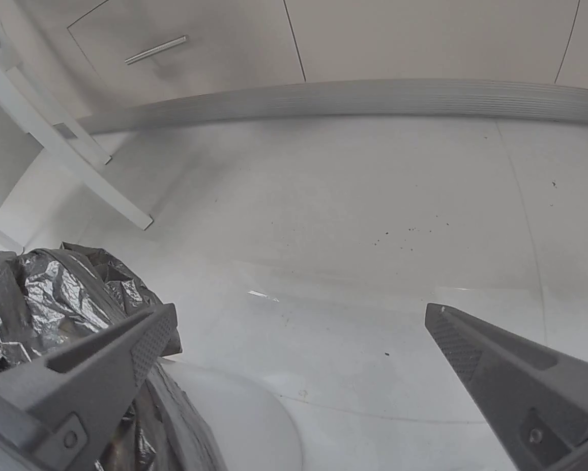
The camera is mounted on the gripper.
[INFO] pixel 435,234 observed depth (metres): 0.322
[INFO] foreground pick, pixel 469,330 vs pixel 138,72: pixel 469,330
[INFO] deeper object, pixel 236,39 vs pixel 468,136: pixel 468,136
[INFO] far object pixel 101,216 vs pixel 403,124: pixel 101,216
